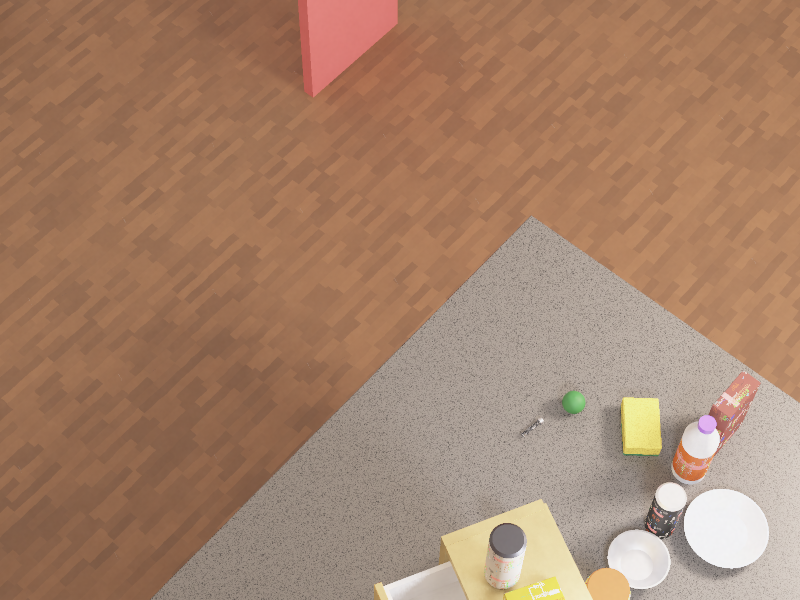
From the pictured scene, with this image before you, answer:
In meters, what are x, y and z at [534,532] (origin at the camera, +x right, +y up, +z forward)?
(0.202, -0.349, 2.268)

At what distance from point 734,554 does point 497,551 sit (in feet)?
2.30

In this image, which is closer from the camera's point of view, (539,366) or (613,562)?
(613,562)

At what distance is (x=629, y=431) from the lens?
272.8cm

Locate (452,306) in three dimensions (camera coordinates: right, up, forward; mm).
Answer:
(101, -12, 2899)

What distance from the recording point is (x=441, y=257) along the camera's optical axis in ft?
12.22

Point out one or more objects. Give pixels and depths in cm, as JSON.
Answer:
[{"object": "bowl", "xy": [639, 558], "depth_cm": 263.8}, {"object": "can", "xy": [505, 555], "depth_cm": 210.9}]

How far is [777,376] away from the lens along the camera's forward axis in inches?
140.35

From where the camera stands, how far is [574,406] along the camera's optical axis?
2752mm

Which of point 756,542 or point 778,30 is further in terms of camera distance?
point 778,30

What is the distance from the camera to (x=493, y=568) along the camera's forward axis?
7.094ft

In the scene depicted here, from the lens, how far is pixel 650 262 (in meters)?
3.72

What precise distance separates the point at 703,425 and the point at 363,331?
1217 mm

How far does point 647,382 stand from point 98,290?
1.48 meters

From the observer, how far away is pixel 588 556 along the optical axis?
2.64 m

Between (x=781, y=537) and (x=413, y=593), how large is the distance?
2.425ft

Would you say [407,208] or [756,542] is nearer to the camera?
[756,542]

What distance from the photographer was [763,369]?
140.72 inches
